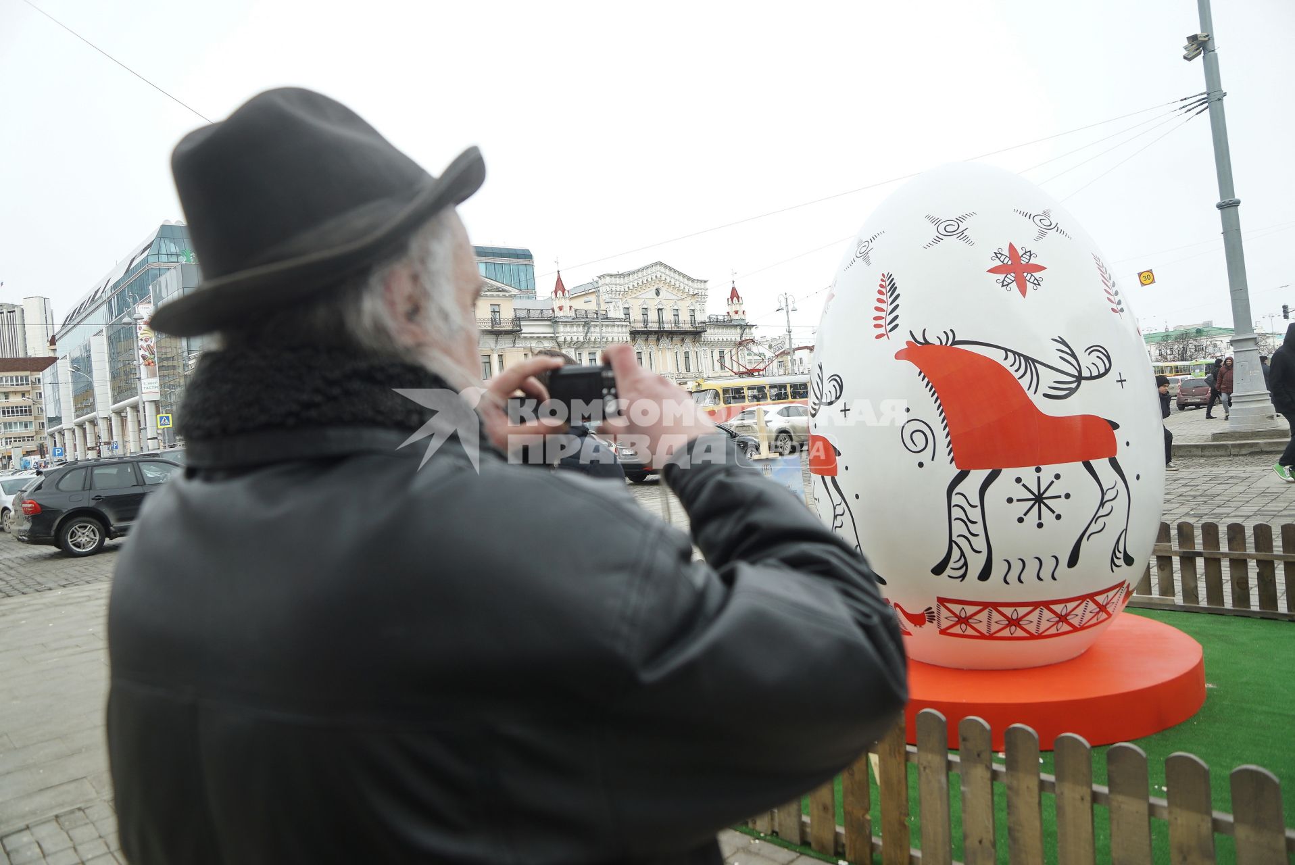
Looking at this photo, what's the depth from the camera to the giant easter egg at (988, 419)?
Depth: 4.02 m.

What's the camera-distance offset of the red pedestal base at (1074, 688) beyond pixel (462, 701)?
My estimate is 2.53 m.

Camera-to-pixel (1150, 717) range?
4.06 m from the camera.

